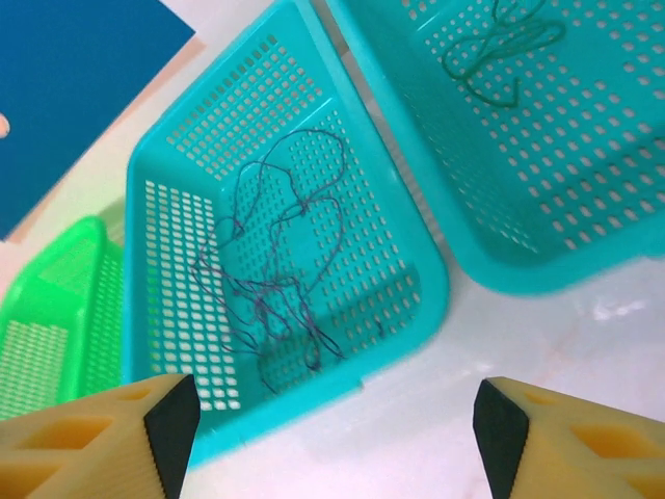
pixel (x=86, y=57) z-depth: 40.3 centimetres
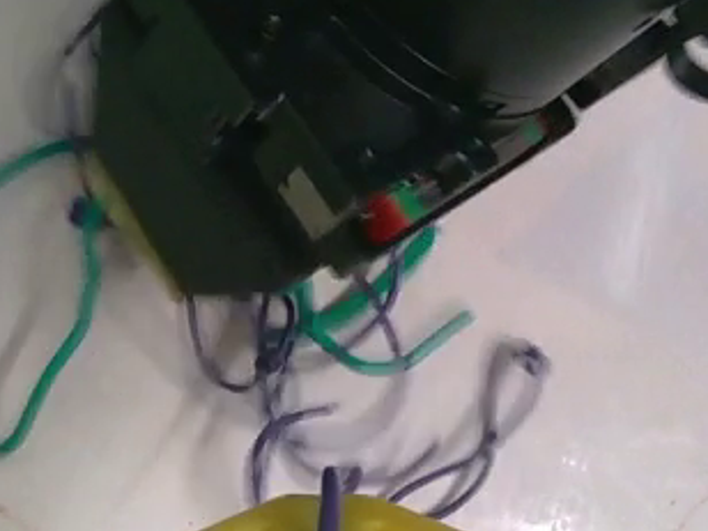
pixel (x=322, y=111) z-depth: 12.1 centimetres
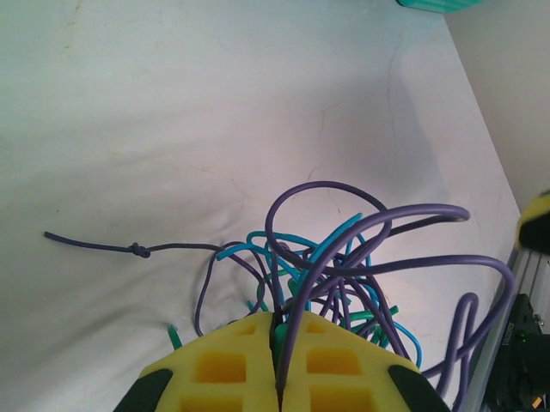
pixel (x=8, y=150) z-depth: 12.2 centimetres
